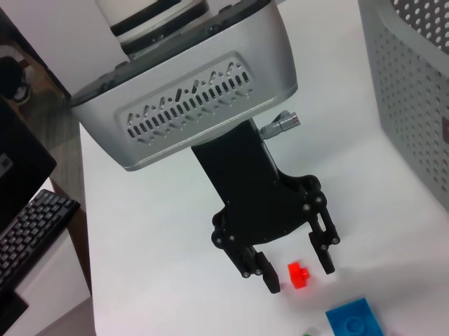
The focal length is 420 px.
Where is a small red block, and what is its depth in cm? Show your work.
Position in the image: (300, 275)
Edges: (295, 262), (303, 287)
Size in the image = √((303 - 295)² + (287 - 262)²) = 26 px
True size ≈ 2.1 cm
Distance = focal length · true size / size in the image = 420 · 2.1 / 26 = 33.9 cm
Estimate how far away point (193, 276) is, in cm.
39.3
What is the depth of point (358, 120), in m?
0.439
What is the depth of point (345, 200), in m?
0.384
